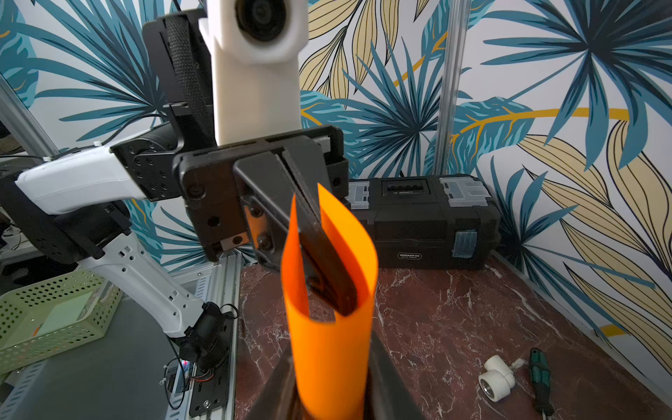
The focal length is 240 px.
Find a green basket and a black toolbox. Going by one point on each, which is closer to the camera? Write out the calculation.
Green basket: pixel (55, 316), depth ≈ 67.5 cm
Black toolbox: pixel (418, 221), depth ≈ 56.2 cm
Comparison: 56.2 < 67.5
Answer: black toolbox
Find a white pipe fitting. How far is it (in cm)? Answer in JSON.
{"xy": [496, 382], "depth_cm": 41.1}
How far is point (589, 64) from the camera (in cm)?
40.4
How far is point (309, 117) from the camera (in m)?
0.646
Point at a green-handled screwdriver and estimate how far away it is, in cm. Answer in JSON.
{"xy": [540, 374], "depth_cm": 41.6}
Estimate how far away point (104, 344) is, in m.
0.599
